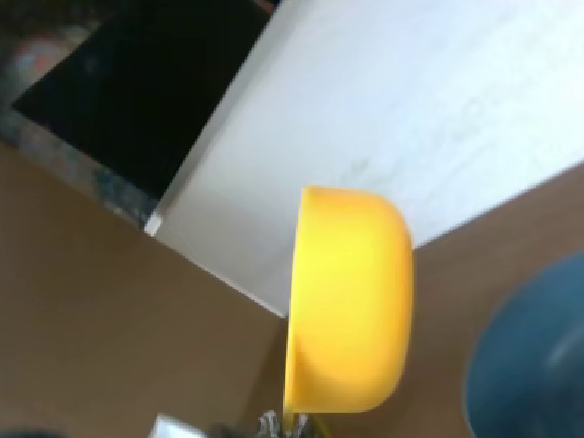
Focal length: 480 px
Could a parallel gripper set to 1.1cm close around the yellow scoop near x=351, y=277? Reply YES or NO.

NO

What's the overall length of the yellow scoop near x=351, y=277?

4.8cm

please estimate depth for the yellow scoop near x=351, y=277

9.4cm

